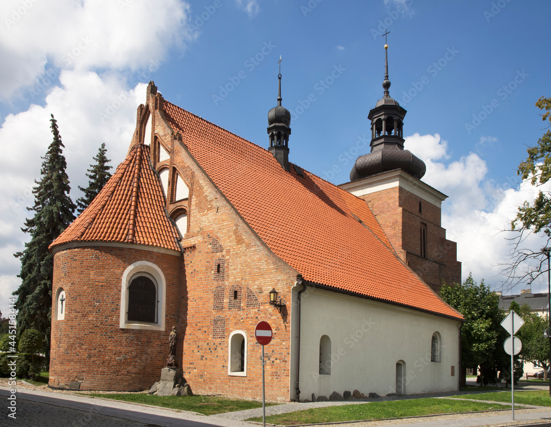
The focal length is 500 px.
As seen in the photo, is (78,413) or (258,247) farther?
(258,247)

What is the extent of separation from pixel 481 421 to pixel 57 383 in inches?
469

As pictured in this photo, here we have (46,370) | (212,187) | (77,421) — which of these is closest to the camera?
(77,421)

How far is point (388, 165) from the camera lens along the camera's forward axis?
28.9 m

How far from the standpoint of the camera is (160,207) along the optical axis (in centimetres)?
1816

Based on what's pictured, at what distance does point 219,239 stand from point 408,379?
8823 millimetres

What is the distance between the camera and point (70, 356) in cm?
1518

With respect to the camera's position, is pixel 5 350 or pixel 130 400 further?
pixel 5 350

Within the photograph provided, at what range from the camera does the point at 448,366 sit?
2152 centimetres

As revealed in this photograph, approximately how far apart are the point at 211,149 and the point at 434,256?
1578 centimetres

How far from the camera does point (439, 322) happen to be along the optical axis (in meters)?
21.2

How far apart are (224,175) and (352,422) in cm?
1025

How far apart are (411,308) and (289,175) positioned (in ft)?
27.2

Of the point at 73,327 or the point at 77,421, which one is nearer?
the point at 77,421

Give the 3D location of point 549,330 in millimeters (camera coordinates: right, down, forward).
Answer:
(11760, 5023, 21594)

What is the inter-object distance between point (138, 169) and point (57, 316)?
583cm

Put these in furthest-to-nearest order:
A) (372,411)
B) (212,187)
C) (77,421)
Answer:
(212,187)
(372,411)
(77,421)

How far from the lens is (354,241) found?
69.6 ft

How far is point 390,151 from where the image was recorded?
95.2ft

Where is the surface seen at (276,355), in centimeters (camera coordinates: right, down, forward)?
(4, 391, 1388)

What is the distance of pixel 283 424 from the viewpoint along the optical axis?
402 inches

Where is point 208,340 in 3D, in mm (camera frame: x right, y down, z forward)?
(-2108, 3966, 15719)

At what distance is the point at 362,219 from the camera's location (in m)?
26.4
